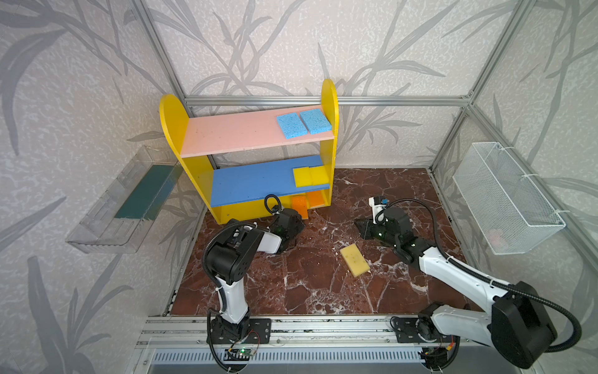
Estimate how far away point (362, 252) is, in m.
0.937
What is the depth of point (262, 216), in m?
1.038
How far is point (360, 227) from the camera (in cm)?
82.7
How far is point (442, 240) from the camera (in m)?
0.974
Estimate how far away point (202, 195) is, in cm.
85.4
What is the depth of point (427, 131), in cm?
112.0
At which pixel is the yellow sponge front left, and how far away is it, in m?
(303, 177), 0.969 m
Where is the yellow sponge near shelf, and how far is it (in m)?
(319, 176), 0.973 m
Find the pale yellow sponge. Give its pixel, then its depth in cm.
(353, 257), 89.9 cm
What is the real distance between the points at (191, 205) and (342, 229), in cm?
70.1
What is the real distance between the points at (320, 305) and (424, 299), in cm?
37.2
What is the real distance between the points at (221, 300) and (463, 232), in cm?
102.7
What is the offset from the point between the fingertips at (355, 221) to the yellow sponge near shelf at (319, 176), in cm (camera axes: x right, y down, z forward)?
-12.8, -16.9, 12.8
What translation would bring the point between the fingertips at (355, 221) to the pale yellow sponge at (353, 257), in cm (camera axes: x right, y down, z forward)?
0.2, 15.0, 5.4
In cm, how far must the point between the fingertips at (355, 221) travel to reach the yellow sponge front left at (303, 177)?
28.7
